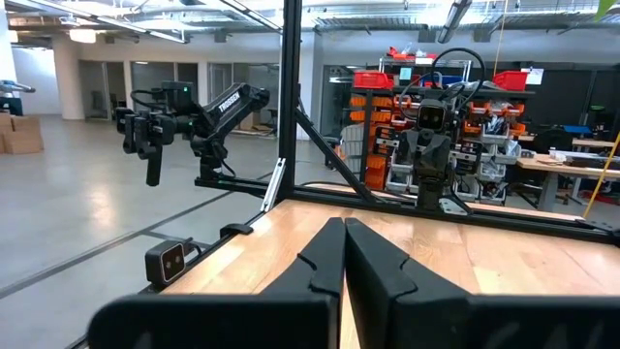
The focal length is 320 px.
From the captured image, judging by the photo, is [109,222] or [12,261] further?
[109,222]

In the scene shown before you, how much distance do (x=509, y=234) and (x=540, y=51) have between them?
15.738 feet

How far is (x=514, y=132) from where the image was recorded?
6.681ft

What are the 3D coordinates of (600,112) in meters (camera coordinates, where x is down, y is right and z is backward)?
(-0.737, 3.366, -3.605)

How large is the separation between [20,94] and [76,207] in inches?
140.42

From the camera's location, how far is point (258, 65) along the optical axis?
5.033 meters

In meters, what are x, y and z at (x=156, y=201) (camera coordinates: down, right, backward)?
(0.236, -1.468, -2.964)

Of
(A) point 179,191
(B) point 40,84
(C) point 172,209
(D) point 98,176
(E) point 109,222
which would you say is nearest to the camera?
(E) point 109,222

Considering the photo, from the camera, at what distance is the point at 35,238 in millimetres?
2120

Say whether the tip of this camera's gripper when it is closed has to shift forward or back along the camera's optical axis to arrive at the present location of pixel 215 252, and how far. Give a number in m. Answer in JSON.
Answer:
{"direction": "forward", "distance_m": 0.420}

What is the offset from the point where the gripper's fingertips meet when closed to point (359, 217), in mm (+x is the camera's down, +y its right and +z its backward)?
(77, 103, -613)

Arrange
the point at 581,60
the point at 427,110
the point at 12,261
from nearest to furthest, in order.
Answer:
1. the point at 427,110
2. the point at 12,261
3. the point at 581,60

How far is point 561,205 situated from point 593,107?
1.513m

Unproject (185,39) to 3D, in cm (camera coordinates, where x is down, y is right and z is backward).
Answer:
(-220.6, -201.7, -500.7)

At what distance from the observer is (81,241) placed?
83.36 inches

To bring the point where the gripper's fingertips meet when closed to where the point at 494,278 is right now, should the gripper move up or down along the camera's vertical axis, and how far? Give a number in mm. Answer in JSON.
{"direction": "down", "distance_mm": 143}

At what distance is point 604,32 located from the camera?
4002 mm

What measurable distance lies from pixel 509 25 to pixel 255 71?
3773 mm

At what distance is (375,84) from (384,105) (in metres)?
0.176

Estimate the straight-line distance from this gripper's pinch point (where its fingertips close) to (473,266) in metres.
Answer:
0.510

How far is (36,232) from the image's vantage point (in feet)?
7.257

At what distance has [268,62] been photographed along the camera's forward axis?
16.413 feet

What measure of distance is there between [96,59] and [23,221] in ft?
12.670

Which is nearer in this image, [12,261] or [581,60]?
[12,261]

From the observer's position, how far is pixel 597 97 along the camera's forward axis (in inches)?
144.23

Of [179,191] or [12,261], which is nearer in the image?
[12,261]

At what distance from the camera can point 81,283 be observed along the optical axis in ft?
5.689
